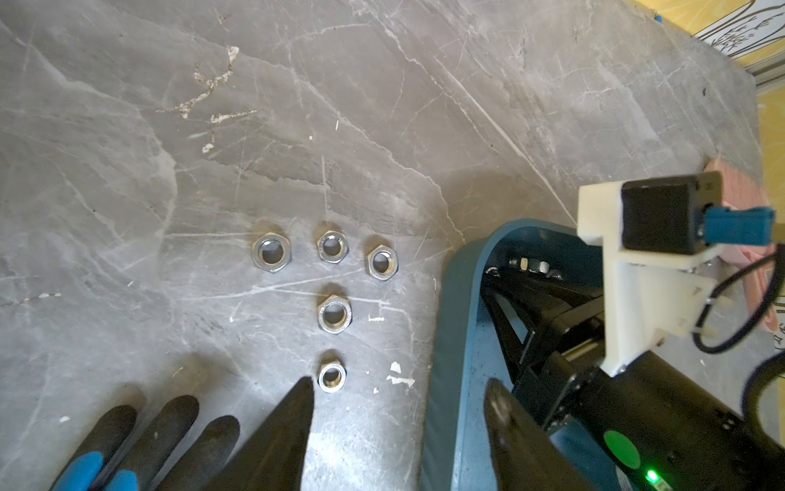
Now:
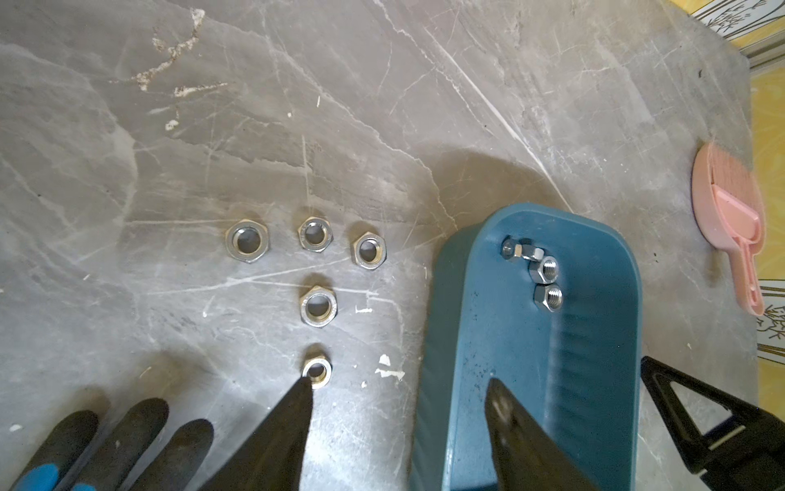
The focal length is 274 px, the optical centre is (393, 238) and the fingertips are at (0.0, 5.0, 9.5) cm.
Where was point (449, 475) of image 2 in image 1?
[458, 478]
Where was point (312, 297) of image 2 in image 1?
[329, 305]
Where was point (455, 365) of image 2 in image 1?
[463, 374]
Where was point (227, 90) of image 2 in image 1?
[256, 116]
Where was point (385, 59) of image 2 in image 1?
[398, 86]
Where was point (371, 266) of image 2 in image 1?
[383, 277]
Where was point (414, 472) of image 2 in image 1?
[424, 478]
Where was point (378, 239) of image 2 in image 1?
[390, 251]
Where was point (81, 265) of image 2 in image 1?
[127, 273]
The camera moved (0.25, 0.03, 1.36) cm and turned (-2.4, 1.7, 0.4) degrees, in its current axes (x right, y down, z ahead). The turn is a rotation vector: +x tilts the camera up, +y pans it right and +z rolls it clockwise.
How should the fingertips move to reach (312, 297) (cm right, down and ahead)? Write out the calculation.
Match in image 1: (329, 305)
Lens distortion: small
Without the rotation = (329, 305) rotated by (2.4, -1.7, -0.4) degrees = (321, 294)
Disparity in x = 321 − 312 = 9 px, too small to triangulate
Depth ≈ 18.4 cm
Right of the camera ≈ -5.5 cm
Down from the camera ≈ 3.7 cm
Offset = (right, down, depth) − fingertips = (-5.5, 3.7, 18.4) − (0.0, 5.0, 9.5) = (-5.5, -1.3, 8.9) cm
Would closing now pinch that exact spot? no
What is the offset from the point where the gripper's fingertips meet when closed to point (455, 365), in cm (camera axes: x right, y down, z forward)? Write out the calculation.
Match in image 1: (463, 374)
Lens distortion: small
Without the rotation = (463, 374) rotated by (2.4, -1.7, -0.4) degrees = (454, 359)
Disparity in y = 359 − 365 = -6 px, too small to triangulate
Depth ≈ 15.7 cm
Right of the camera ≈ 3.5 cm
Down from the camera ≈ 6.8 cm
Offset = (right, down, depth) − fingertips = (3.5, 6.8, 15.7) − (0.0, 5.0, 9.5) = (3.5, 1.8, 6.2) cm
Would closing now pinch that exact spot? no
